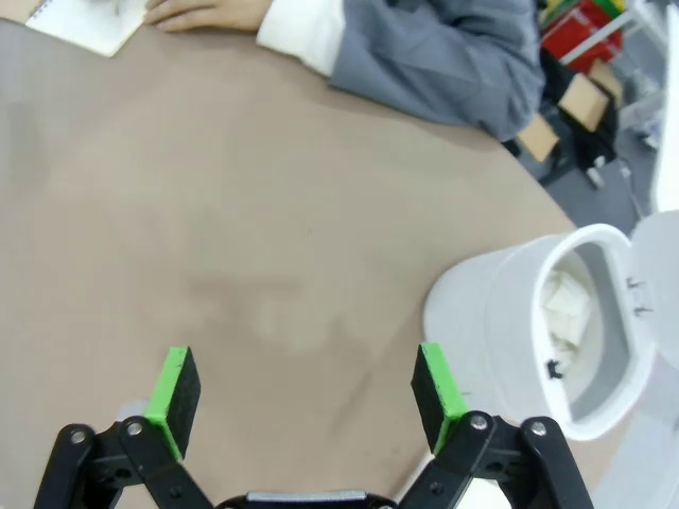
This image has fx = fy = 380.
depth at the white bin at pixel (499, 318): 0.215m
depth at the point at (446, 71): 0.301m
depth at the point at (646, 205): 1.714m
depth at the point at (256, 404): 0.274m
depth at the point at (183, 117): 0.285m
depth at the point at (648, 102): 1.107m
